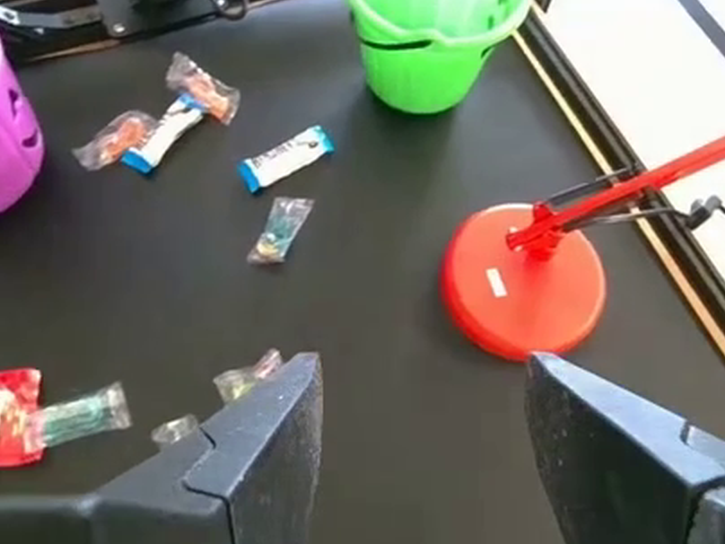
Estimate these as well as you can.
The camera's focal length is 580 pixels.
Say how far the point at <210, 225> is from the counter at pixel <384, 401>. 22.7 cm
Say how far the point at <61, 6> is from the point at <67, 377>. 40.8 cm
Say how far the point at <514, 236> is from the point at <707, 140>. 158.3 cm
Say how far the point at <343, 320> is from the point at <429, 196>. 15.4 cm
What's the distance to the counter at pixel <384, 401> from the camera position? 48.7 cm
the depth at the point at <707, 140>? 171.9 cm
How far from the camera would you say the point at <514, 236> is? 48.1 cm
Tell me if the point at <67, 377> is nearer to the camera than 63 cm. Yes
